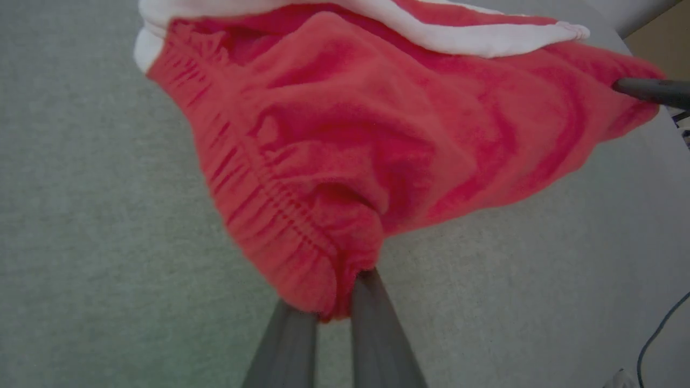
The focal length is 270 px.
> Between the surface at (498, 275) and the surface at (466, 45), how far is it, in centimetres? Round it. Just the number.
15
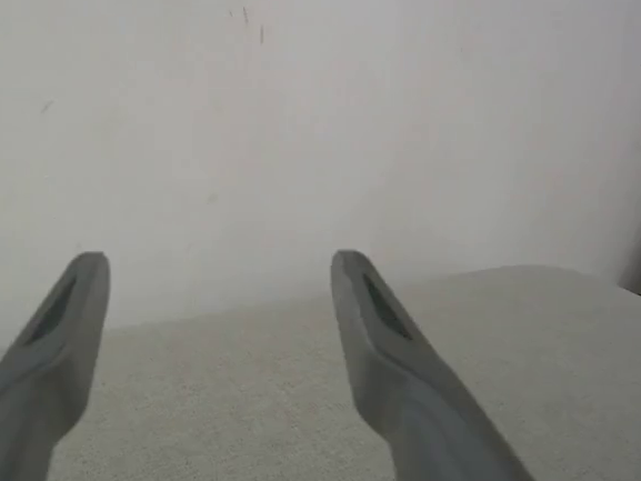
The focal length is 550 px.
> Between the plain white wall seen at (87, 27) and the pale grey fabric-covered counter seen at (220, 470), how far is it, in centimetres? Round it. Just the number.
31
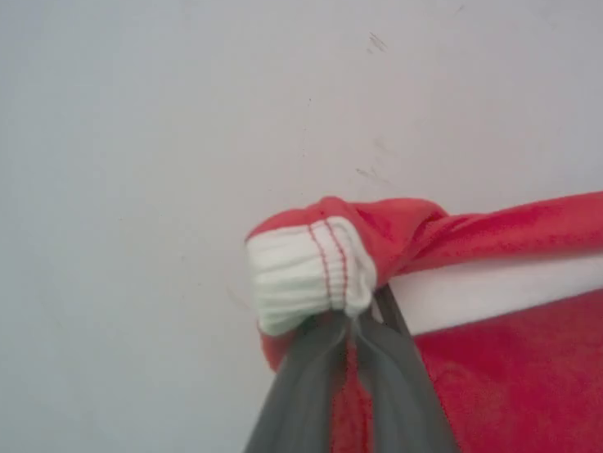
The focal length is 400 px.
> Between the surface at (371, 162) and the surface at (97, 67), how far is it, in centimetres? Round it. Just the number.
23
